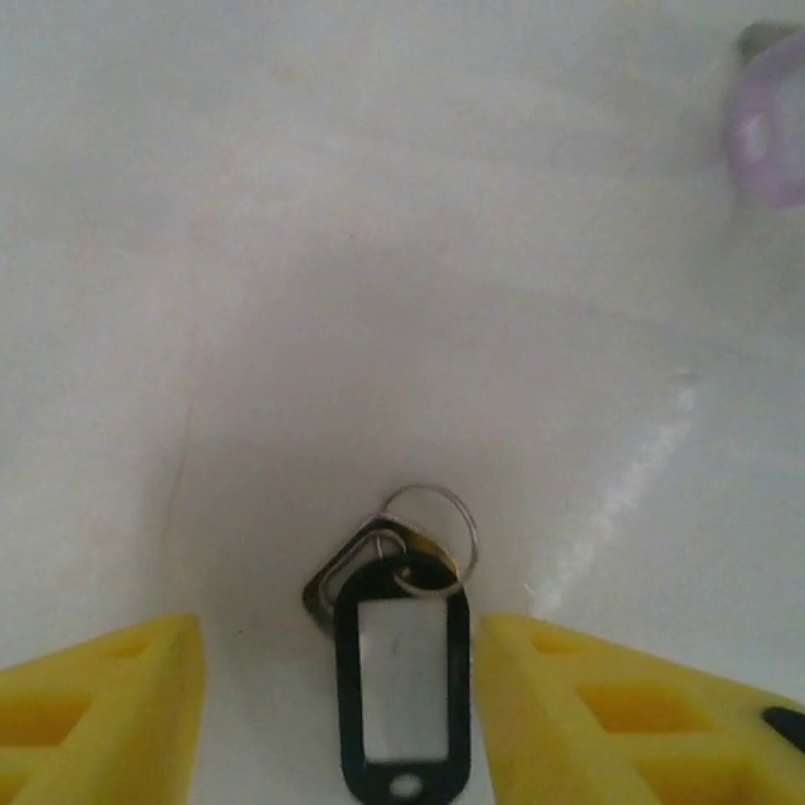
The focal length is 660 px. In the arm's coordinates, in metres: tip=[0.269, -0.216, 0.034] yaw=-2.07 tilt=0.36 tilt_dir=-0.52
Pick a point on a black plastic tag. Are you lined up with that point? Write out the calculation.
Black plastic tag: at (401, 780)
Going straight down, the gripper lands at: (339, 608)
Offset right in the image ≈ 0.010 m
Offset up in the image ≈ -0.032 m
Image right, in the arm's axes = (cos(yaw), sin(yaw)) = (cos(-2.07), sin(-2.07)) = (-0.479, -0.878)
Image up, in the arm's axes = (-sin(yaw), cos(yaw)) = (0.878, -0.479)
Move = offset right × image right + offset up × image up = 0.010 × (-0.479, -0.878) + (-0.032) × (0.878, -0.479) = (-0.033, 0.007) m
New position = tip + move = (0.269, -0.216) + (-0.033, 0.007) = (0.236, -0.209) m
Distance to move = √((-0.033)² + 0.007²) = 0.034 m
Lined up (within 0.02 m)? 0.034 ≥ 0.02, so no
